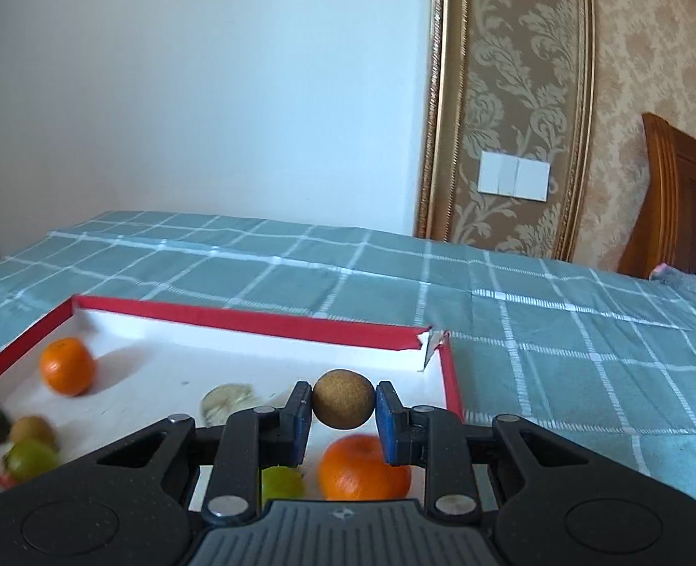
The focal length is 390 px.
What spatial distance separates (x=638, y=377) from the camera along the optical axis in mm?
279

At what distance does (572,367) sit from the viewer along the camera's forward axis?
0.977 ft

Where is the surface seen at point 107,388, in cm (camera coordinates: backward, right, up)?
(-23.1, -17.2, -7.4)

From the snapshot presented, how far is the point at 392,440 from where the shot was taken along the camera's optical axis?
0.10 meters

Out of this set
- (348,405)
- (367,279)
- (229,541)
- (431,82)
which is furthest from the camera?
(431,82)

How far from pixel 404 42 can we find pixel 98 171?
2.583 ft

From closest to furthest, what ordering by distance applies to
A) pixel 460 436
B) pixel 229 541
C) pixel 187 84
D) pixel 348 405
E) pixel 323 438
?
pixel 229 541 → pixel 460 436 → pixel 348 405 → pixel 323 438 → pixel 187 84

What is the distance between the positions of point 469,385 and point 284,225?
1.379ft

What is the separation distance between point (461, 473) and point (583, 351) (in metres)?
0.33

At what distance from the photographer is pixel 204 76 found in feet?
2.41

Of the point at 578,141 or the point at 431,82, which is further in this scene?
the point at 578,141

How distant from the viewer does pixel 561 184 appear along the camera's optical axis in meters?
0.78

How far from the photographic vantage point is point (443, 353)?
25.6cm

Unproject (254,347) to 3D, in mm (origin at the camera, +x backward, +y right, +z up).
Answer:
(-284, -71, -49)

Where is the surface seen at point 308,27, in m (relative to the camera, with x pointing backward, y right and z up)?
(-0.703, -0.082, 0.553)

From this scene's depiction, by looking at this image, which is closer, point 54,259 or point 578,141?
point 54,259

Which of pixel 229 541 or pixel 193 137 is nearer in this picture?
pixel 229 541

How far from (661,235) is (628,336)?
0.64 meters

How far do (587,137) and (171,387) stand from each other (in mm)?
937

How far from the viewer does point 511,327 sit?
14.05 inches

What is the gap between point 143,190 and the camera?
829 mm

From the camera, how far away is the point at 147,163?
80.4 centimetres

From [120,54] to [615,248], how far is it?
1.38 metres
